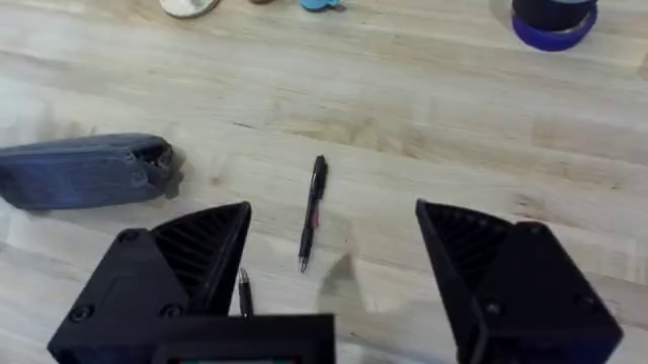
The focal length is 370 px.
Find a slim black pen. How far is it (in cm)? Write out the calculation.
Position in the image: (320, 170)
Edge pixels: (302, 272), (322, 156)
Apparent size = sqrt((322 - 302)**2 + (272 - 156)**2) = 118 px
Actual size ~ 14.4 cm
Distance = focal length * actual size / apparent size = 370 * 14.4 / 118 = 45.2 cm
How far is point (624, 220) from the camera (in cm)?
41.1
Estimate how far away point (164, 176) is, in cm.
46.0
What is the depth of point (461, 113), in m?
0.473
